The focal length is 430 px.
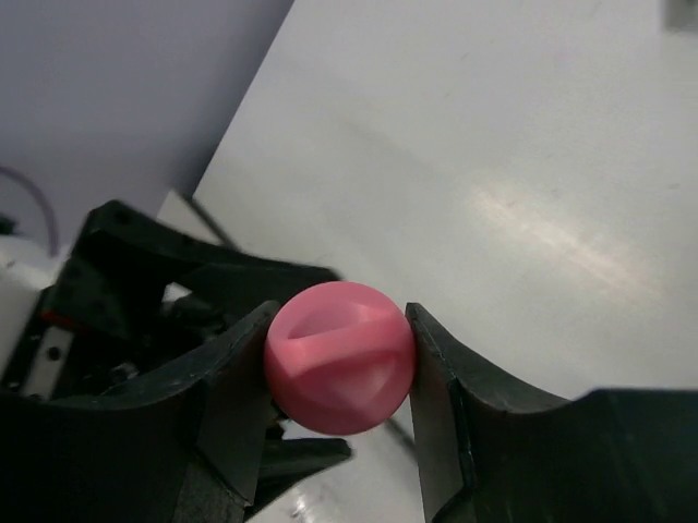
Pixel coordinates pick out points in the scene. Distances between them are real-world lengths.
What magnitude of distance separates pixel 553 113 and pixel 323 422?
1.094 ft

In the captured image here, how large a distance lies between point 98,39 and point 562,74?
0.50 metres

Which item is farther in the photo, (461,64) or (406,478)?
(461,64)

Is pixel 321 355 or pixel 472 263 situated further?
pixel 472 263

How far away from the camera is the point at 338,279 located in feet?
0.76

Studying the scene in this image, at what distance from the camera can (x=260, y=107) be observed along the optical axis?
1.868ft

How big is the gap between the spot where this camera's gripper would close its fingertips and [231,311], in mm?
105

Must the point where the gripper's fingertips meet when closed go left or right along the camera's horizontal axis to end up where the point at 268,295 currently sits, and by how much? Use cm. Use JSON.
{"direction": "left", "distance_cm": 4.2}

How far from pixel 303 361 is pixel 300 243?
1.262 feet

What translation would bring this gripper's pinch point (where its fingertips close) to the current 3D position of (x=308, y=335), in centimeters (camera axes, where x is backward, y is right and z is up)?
(3.3, -0.8, -0.2)

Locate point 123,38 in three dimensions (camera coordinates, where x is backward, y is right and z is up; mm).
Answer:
(-502, -279, 261)

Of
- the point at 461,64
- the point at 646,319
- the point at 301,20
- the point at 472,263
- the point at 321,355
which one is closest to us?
the point at 321,355

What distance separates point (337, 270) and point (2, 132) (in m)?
0.41

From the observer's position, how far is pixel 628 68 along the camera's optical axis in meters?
0.32

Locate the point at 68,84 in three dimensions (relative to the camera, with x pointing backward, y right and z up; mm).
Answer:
(-490, -337, 202)

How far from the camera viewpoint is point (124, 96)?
1.757 ft

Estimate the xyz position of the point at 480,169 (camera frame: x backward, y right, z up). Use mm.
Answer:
(-378, 108, 79)

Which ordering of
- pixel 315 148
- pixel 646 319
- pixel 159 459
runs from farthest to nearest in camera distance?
1. pixel 315 148
2. pixel 646 319
3. pixel 159 459

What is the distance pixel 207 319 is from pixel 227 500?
0.509 ft

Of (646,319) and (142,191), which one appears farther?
(142,191)

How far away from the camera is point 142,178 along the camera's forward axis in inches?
23.86

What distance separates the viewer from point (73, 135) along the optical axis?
20.56 inches

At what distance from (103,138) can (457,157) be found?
0.45 m

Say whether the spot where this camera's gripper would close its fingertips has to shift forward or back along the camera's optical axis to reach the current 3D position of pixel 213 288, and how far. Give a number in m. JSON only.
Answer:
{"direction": "forward", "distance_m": 0.072}

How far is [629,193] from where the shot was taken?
30.9 centimetres

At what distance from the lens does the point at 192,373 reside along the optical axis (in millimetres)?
84

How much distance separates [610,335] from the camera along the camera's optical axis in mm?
303
